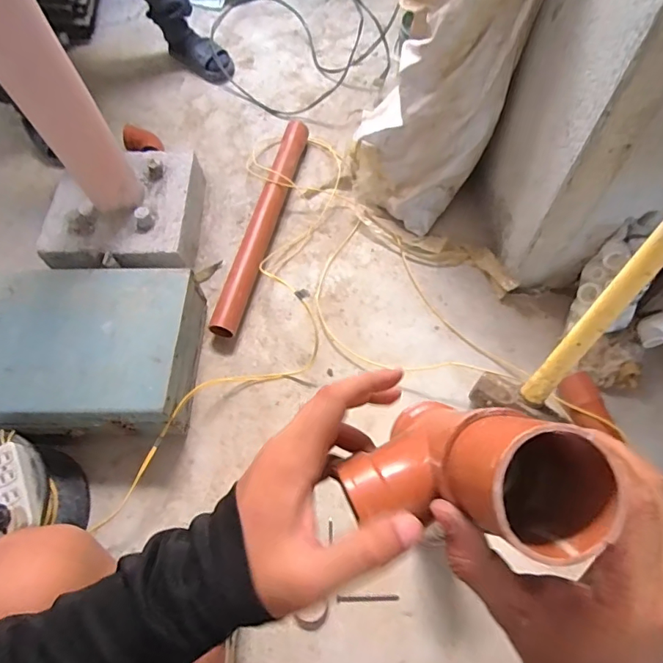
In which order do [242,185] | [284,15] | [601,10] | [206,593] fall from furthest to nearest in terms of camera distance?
[284,15] > [242,185] > [601,10] > [206,593]

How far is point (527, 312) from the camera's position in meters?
0.970

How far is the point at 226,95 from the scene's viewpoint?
1.307 m

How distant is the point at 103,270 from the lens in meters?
0.905

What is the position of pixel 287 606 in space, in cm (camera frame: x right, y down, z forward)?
(-2.1, 13.2, 22.1)

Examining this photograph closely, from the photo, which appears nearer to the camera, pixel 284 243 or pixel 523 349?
pixel 523 349

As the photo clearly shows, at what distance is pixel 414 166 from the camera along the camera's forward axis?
1.005 meters

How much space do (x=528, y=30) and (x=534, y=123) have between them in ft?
0.505

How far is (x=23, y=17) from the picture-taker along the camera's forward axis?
658mm

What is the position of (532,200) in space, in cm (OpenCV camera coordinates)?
(37.6, -24.4, 85.5)

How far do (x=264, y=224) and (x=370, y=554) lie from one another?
928mm

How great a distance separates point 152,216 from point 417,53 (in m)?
0.615

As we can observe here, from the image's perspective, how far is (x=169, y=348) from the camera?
816 millimetres

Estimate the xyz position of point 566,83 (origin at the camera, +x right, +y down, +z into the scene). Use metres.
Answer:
(0.366, -0.386, 0.714)

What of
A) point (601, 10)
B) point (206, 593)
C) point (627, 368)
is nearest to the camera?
point (206, 593)

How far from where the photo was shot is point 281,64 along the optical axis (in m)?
1.369

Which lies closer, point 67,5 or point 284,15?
point 67,5

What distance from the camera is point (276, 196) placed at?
1.090 metres

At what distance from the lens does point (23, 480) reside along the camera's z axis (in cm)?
68.8

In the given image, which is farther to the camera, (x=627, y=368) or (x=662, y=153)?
(x=627, y=368)

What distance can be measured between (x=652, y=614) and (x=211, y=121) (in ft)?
4.488

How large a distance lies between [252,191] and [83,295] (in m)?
0.493

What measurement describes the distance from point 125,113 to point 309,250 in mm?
725
